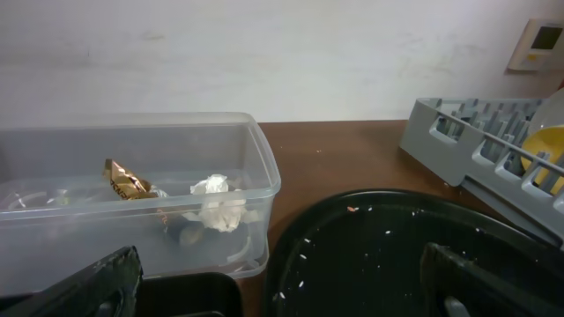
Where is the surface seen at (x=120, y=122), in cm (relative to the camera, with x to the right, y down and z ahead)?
(-20.8, -4.7, 36.5)

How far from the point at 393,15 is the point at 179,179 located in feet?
1.81

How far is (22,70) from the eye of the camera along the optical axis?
0.48 metres

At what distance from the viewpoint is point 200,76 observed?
0.57 metres

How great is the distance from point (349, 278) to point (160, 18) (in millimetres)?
512

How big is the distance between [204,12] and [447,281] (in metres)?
0.56

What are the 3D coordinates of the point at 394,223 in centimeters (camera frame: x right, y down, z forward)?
(15.0, 8.6, 38.2)

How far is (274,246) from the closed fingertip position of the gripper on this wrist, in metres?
0.22

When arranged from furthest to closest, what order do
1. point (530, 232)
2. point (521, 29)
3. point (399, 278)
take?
point (521, 29) → point (530, 232) → point (399, 278)

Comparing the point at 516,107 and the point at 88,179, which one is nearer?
the point at 88,179

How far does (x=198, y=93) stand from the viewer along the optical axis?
0.58m

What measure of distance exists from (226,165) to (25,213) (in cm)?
25.2

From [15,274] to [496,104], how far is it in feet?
2.66

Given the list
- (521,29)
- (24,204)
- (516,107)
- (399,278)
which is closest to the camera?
(399,278)

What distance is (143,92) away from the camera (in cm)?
55.2

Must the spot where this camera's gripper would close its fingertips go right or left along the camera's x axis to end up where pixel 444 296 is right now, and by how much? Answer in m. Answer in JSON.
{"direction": "right", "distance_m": 0.048}

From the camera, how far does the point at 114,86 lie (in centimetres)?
53.4

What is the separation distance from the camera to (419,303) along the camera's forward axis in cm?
28.0

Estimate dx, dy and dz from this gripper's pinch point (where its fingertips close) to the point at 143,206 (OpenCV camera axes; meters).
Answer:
(-0.106, 0.003, 0.124)

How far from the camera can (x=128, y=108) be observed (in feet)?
1.84

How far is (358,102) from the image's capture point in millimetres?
694

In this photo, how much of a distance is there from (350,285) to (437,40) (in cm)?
63.3

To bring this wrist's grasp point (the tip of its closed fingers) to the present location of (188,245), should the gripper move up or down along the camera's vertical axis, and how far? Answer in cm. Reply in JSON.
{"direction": "down", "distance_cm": 4.4}

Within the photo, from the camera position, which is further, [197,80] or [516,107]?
[516,107]

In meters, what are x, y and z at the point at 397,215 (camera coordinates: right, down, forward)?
(0.158, 0.078, 0.395)

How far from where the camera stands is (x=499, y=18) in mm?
687

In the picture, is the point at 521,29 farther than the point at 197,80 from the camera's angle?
Yes
